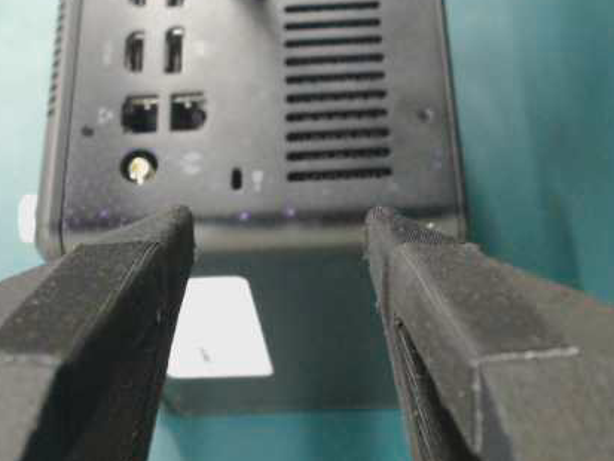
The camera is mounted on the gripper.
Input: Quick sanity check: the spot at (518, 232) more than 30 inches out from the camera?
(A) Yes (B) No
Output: (B)
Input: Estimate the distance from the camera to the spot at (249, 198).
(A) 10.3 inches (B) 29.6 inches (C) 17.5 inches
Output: (A)
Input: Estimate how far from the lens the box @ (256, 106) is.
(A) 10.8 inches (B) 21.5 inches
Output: (A)
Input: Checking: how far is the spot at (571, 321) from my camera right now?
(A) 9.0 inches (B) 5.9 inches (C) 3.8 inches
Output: (C)
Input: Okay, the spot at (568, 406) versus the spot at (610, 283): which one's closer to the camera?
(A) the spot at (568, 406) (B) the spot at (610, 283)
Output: (A)
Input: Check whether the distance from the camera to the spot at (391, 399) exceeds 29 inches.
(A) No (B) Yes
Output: (A)
